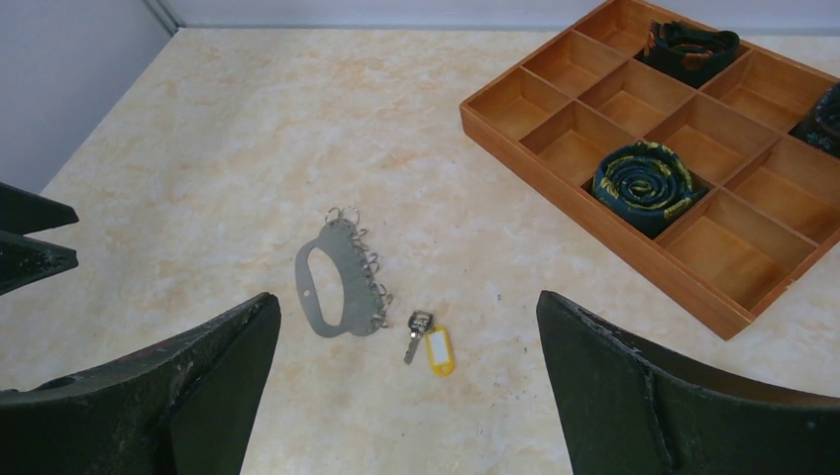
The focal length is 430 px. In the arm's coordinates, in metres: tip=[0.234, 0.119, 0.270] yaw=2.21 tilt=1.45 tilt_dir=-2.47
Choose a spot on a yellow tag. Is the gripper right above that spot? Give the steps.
Yellow tag: pixel (439, 348)
Going straight down, the gripper lands at: (479, 427)
Gap right in the image ≈ -0.032 m
Gap up in the image ≈ 0.070 m
Image right, in the arm's axes = (cos(yaw), sin(yaw)) = (cos(2.21), sin(2.21)) = (-0.597, 0.803)
Image up, in the arm's axes = (-sin(yaw), cos(yaw)) = (-0.803, -0.597)
Move = gap right × image right + gap up × image up = -0.032 × (-0.597, 0.803) + 0.070 × (-0.803, -0.597) = (-0.037, -0.067) m
Goal = tip + move = (0.234, 0.119) + (-0.037, -0.067) = (0.197, 0.052) m
Length of the move = √((-0.037)² + (-0.067)²) = 0.077 m
Lined up (within 0.02 m)? 0.077 ≥ 0.02, so no
